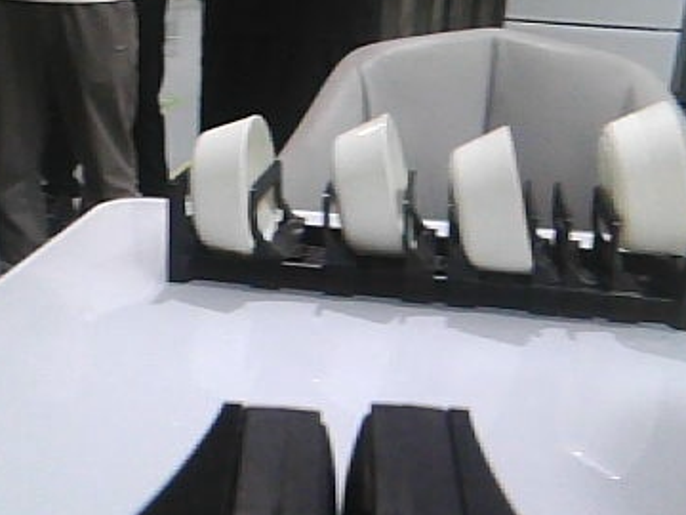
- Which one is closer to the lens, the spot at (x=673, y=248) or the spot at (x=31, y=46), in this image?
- the spot at (x=673, y=248)
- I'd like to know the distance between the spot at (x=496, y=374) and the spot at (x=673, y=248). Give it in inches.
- 7.2 inches
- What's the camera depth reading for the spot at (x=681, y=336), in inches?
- 26.6 inches
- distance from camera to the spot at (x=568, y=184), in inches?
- 39.7 inches
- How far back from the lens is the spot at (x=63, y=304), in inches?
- 26.8 inches
